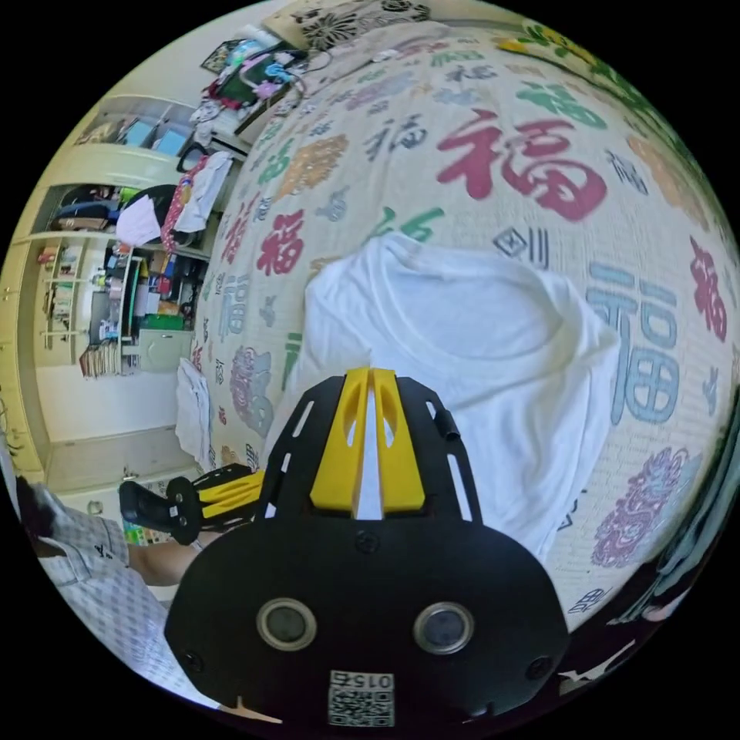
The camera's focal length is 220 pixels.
**Question:** Estimate the distance from the camera to pixel (442, 193).
Options: 27.9 cm | 42.4 cm | 18.3 cm
**Answer:** 18.3 cm

**Question:** Tell me the distance from the viewpoint to pixel (395, 485).
Options: 9.0 cm | 4.4 cm | 6.3 cm | 3.1 cm
**Answer:** 6.3 cm

**Question:** camera to pixel (231, 442) distance pls
Options: 47.8 cm | 26.2 cm
**Answer:** 47.8 cm

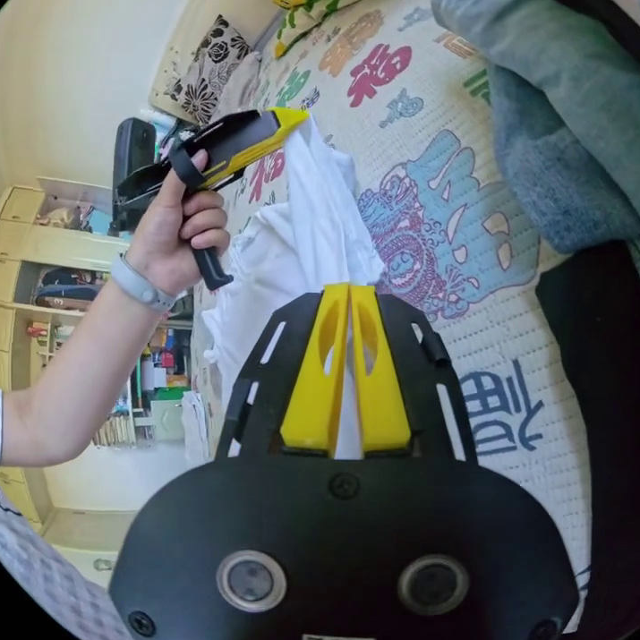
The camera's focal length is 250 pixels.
**Question:** Estimate the distance from the camera to pixel (156, 217).
Options: 11.2 cm | 18.6 cm | 6.8 cm
**Answer:** 18.6 cm

**Question:** Tell me the distance from the viewpoint to pixel (514, 389).
Options: 13.9 cm | 3.0 cm | 1.4 cm | 6.5 cm
**Answer:** 13.9 cm

**Question:** camera to pixel (422, 123) distance pls
Options: 19.4 cm | 38.3 cm
**Answer:** 19.4 cm

